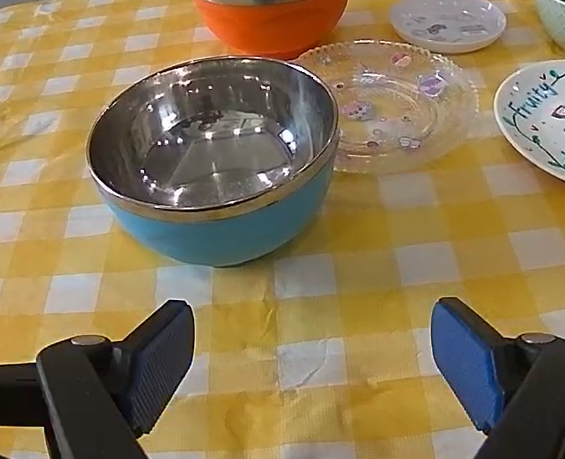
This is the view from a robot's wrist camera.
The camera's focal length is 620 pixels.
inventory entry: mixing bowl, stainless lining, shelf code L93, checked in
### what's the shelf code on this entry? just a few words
shelf code L93

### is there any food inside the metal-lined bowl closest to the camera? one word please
no

### Q: distance between the blue bowl at 215,159 and the spot at pixel 482,368?
Straight line: 9.6 inches.

### Which one is deeper in the image, the spot at pixel 392,240 or the spot at pixel 337,403?
The spot at pixel 392,240 is the more distant one.

### So how far away from us is the blue bowl at 215,159 in this picture?
Roughly 13.0 inches from the viewpoint.

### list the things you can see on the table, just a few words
bowls, a clear plate, white decorated plates, checkered tablecloth

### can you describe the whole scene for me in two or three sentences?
a gripper with two dark fingers is reaching over a table covered in a yellow and white checkered cloth. a blue bowl with a shiny metal inside sits in front, with an orange bowl behind it. a clear patterned plate and a couple of white decorated plates are off to the right.

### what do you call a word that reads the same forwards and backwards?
it's called a palindrome.

